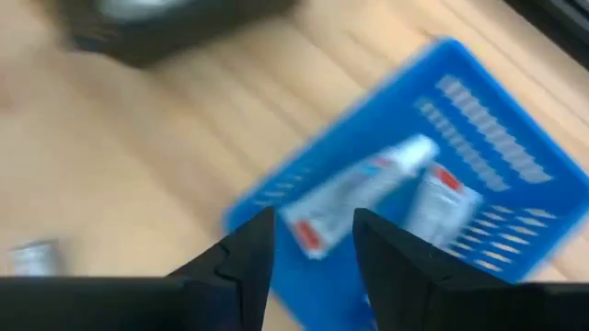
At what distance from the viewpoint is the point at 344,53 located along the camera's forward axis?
21.1cm

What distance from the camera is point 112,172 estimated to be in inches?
7.53

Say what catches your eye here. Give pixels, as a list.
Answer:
- blue mesh basket [497, 138]

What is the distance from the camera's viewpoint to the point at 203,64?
20.5 centimetres

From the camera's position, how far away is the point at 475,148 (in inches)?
7.24

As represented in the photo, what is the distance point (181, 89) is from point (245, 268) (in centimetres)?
17.0

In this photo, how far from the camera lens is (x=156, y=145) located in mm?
195

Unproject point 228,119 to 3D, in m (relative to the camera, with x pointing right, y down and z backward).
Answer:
(-0.042, -0.032, -0.200)

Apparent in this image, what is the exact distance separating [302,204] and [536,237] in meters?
0.12

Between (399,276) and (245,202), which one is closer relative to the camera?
(399,276)

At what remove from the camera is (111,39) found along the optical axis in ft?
0.52

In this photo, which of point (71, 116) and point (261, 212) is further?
point (71, 116)

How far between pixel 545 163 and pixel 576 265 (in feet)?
0.32

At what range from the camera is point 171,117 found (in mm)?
198

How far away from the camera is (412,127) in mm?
200

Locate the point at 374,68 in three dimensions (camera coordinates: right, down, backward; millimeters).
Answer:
(58, -70, -210)

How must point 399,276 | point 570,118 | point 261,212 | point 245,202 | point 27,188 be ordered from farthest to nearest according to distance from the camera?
1. point 570,118
2. point 27,188
3. point 245,202
4. point 261,212
5. point 399,276

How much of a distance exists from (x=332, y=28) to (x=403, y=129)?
0.289ft
